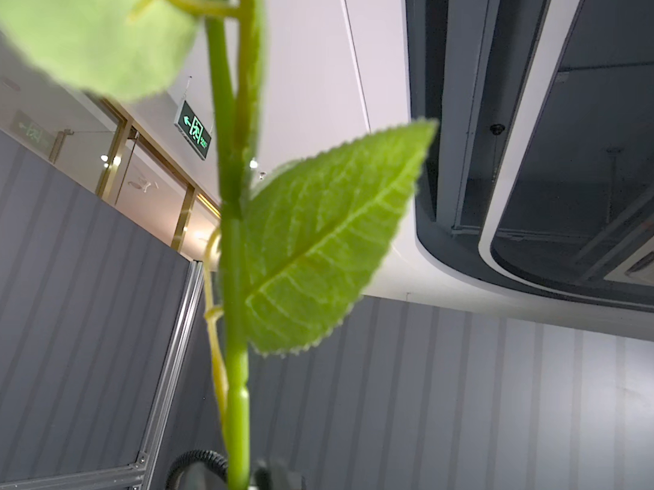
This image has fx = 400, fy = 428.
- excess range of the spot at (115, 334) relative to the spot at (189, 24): 670 millimetres
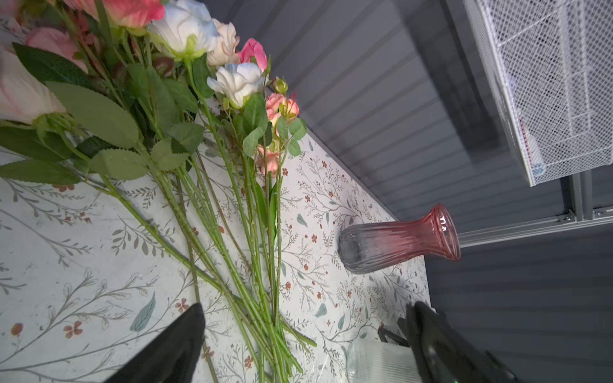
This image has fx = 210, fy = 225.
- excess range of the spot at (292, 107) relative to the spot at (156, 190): 156 millimetres
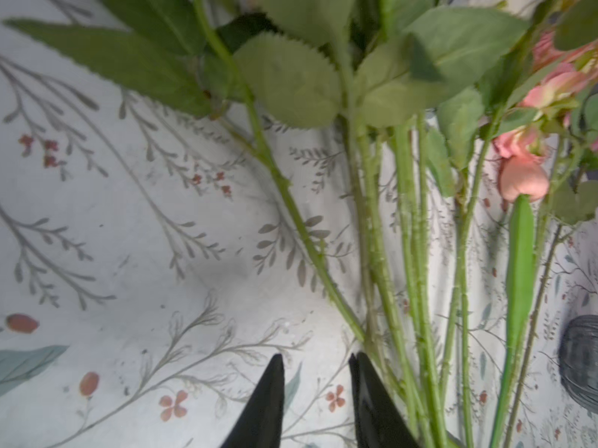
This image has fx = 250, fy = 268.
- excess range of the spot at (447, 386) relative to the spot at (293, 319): 52 millimetres
